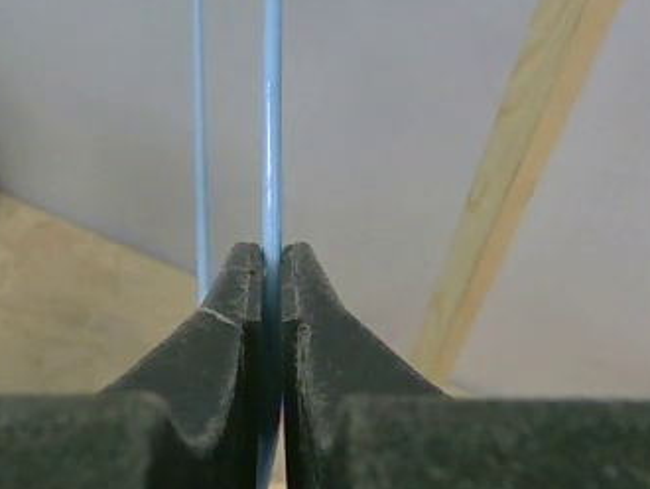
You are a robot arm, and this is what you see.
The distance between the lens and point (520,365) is 24 in.
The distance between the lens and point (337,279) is 25 in.
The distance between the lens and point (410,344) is 26 in.
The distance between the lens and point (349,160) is 21 in.
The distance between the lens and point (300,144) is 21 in.
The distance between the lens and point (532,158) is 12 in.
